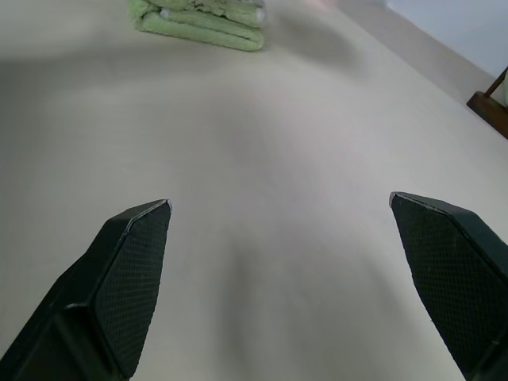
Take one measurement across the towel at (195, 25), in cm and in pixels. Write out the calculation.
Real size ≈ 13.7 cm
Edges: (135, 25), (251, 25)
Apparent size = 251 − 135 = 116 px
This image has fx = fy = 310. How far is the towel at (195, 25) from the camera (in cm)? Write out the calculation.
Distance from the camera = focal length × real size / apparent size = 310 × 13.7 / 116 = 36.6 cm
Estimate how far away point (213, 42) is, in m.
0.378
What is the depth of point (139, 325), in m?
0.073
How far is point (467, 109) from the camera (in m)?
0.435
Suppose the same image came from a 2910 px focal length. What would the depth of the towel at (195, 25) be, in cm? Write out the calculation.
Distance from the camera = focal length × real size / apparent size = 2910 × 13.7 / 116 = 343.7 cm
